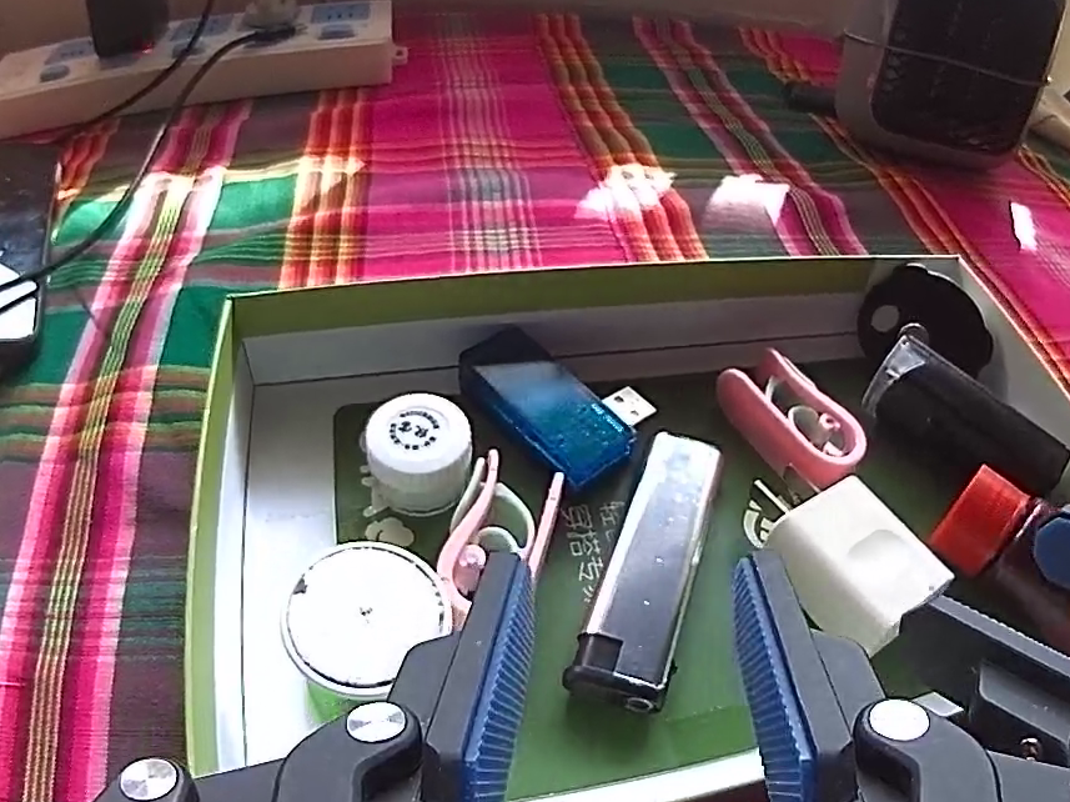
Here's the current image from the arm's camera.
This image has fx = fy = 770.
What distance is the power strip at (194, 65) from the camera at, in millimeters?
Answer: About 328 millimeters.
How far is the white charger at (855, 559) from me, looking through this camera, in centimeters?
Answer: About 18 centimeters.
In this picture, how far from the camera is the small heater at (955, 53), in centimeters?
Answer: About 35 centimeters.
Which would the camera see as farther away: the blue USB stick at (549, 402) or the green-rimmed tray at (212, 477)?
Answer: The blue USB stick.
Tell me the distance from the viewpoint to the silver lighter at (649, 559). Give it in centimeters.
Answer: About 18 centimeters.
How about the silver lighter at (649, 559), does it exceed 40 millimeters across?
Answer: No.
